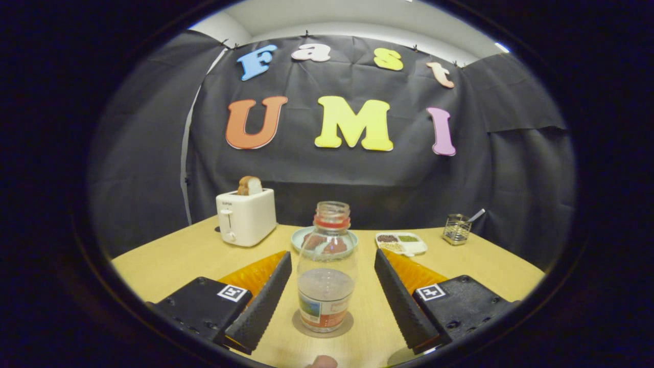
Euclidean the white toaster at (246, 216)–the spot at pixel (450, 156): 0.901 m
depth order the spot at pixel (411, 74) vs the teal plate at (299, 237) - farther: the spot at pixel (411, 74)
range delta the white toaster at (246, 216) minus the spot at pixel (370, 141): -0.277 m
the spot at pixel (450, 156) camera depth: 0.668 m
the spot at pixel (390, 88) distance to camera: 0.652 m
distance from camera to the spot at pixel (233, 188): 0.627 m
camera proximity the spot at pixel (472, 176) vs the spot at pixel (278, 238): the spot at pixel (278, 238)
